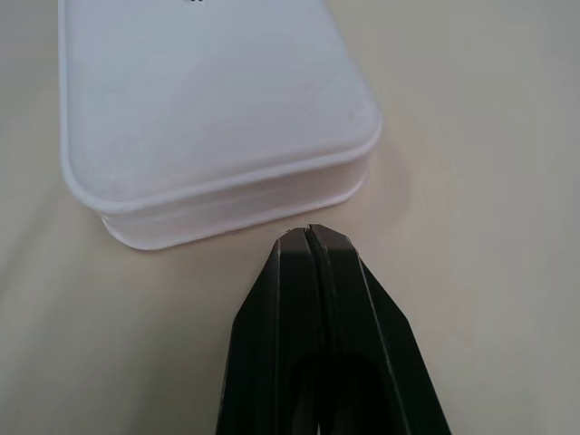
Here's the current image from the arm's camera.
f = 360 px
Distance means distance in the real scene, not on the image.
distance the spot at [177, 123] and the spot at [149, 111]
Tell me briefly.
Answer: approx 0.3 in
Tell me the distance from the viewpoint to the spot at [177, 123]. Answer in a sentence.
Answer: That's 3.6 in.
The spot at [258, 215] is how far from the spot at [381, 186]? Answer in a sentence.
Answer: The distance is about 1.7 in.
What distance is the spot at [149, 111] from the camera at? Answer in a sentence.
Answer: That's 3.7 in.
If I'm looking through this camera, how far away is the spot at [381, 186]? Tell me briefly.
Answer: Estimated at 4.6 in.
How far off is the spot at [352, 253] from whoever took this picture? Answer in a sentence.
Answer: The camera is 2.8 in from the spot at [352, 253].
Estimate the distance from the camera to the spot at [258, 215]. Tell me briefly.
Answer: Close to 4.1 in.
